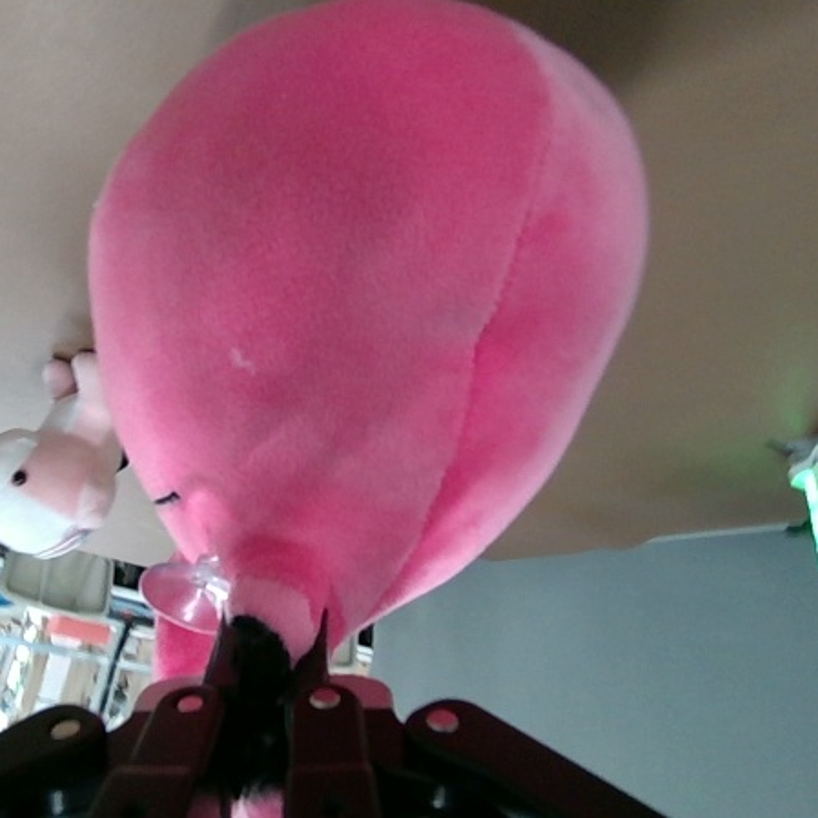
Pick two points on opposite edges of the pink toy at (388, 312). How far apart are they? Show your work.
True span ≈ 12.3 cm
Endpoints: (234, 41), (509, 522)
Span in pixels = √((509 - 234)² + (522 - 41)²) = 554 px
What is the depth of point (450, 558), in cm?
15.0
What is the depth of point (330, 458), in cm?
13.4
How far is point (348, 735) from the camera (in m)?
0.105
